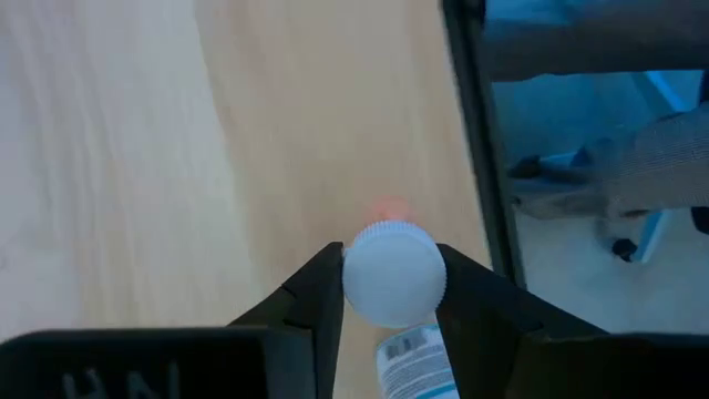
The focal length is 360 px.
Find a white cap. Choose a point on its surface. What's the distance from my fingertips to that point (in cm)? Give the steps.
Where the fingertips would meet: pixel (390, 265), depth ≈ 11.0 cm
White cap: pixel (394, 266), depth ≈ 9.0 cm
Forward = object depth - fingertip depth = 9.0 - 11.0 = -2.0 cm
Right of the fingertips ≈ -0.1 cm
Down from the fingertips ≈ -0.3 cm
Total distance = √(forward² + right² + down²) = √((-2.0)² + (-0.1)² + (-0.3)²) = 2.0 cm
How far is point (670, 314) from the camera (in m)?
1.128
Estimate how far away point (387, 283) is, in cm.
9.0
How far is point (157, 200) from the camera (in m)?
0.167
